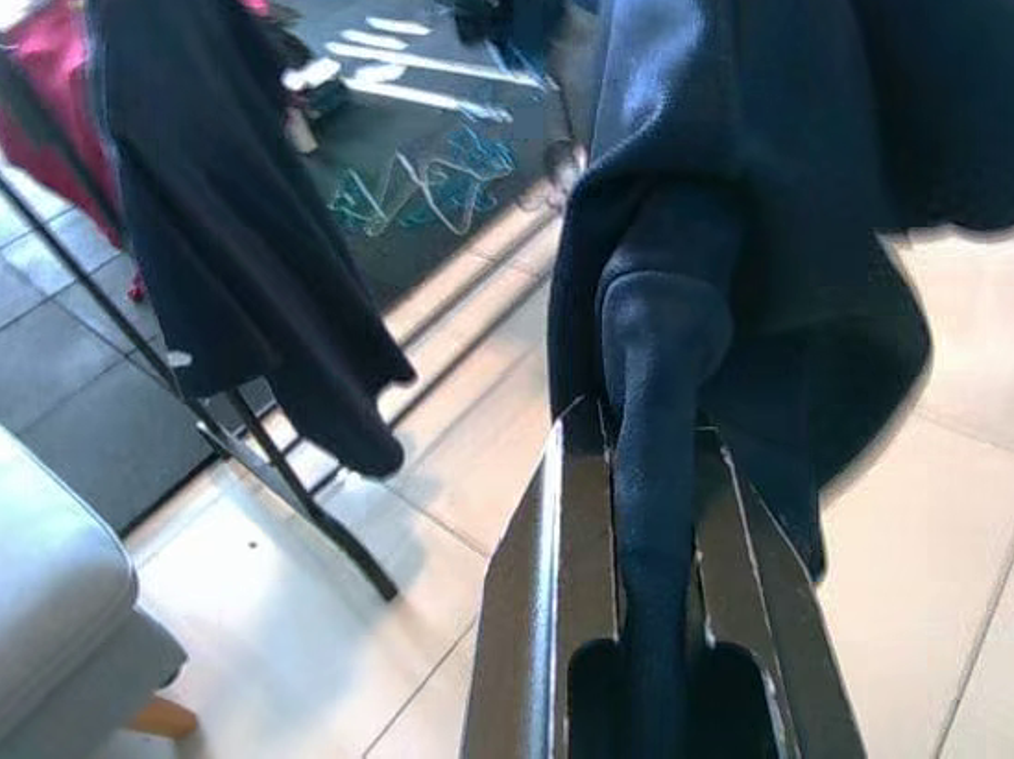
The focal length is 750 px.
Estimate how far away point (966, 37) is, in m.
0.12
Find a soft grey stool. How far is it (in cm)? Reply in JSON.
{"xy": [78, 662], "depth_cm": 74.3}
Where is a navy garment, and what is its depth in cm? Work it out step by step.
Pixel: (259, 292)
Opposite edges: (137, 256), (310, 182)
Size in the image = √((310 − 137)² + (256 − 182)²) = 188 px
Real size ≈ 19.3 cm
Depth = focal length × real size / size in the image = 750 × 19.3 / 188 = 77.0 cm
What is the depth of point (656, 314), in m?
0.09
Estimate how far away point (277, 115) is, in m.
0.81
